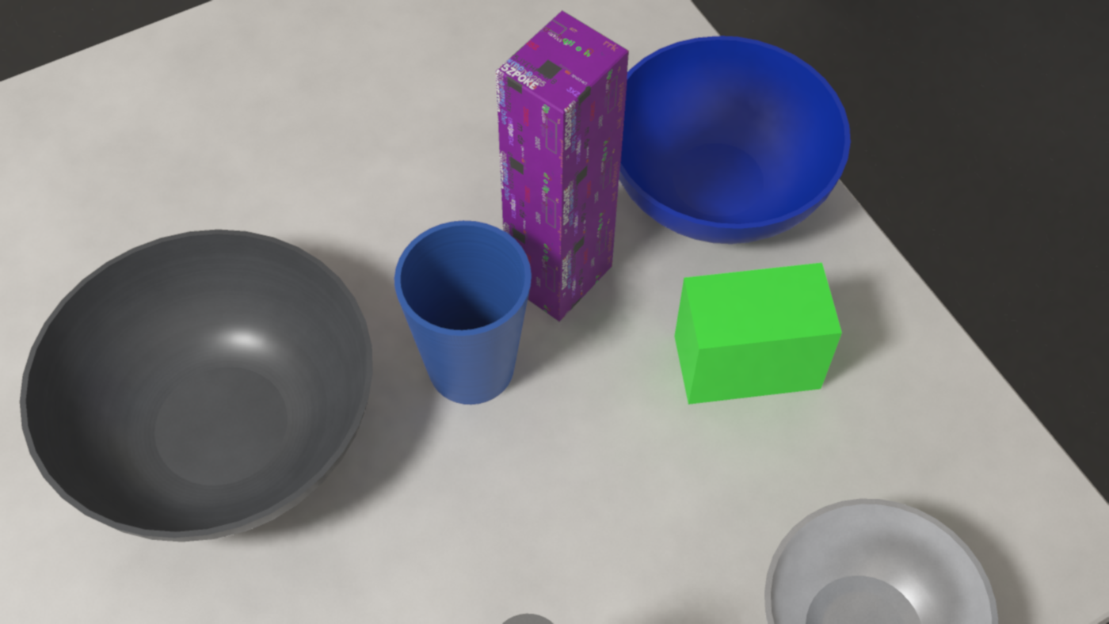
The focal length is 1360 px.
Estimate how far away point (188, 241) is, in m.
0.73
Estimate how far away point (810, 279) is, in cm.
71.2
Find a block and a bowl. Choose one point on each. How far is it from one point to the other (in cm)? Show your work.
Block: pixel (756, 332), depth: about 69.5 cm
Bowl: pixel (730, 138), depth: about 83.2 cm
Offset in the image plane: about 11.7 cm
Depth offset = 83.2 - 69.5 = 13.7 cm
Distance = sqrt(offset in the image plane^2 + depth offset^2) = sqrt(11.7^2 + 13.7^2) = 18.0 cm
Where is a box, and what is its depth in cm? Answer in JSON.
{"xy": [562, 157], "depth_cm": 63.9}
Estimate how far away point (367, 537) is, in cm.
70.3
